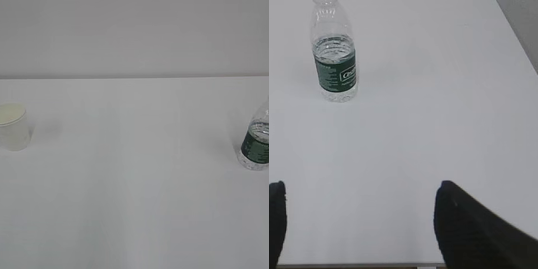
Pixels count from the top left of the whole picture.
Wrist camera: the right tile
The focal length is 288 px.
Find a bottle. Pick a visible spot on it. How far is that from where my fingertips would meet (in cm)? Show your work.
Where the fingertips would meet: at (358, 191), depth ≈ 12.1 cm
Bottle: at (335, 54), depth ≈ 38.8 cm
Forward = object depth - fingertip depth = 38.8 - 12.1 = 26.7 cm
Right of the fingertips ≈ -3.3 cm
Down from the fingertips ≈ -12.8 cm
Straight-line distance = sqrt(forward^2 + right^2 + down^2) = sqrt(26.7^2 + (-3.3)^2 + (-12.8)^2) = 29.8 cm
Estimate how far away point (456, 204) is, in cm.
9.6
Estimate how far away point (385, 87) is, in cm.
47.3
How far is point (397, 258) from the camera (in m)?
0.31
